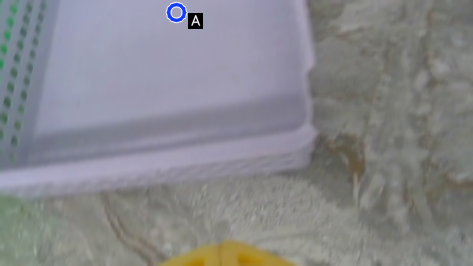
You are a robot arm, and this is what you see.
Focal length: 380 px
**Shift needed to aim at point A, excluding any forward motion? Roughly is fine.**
37 mm left / 11 mm up.

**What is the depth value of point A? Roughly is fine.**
About 353 mm.

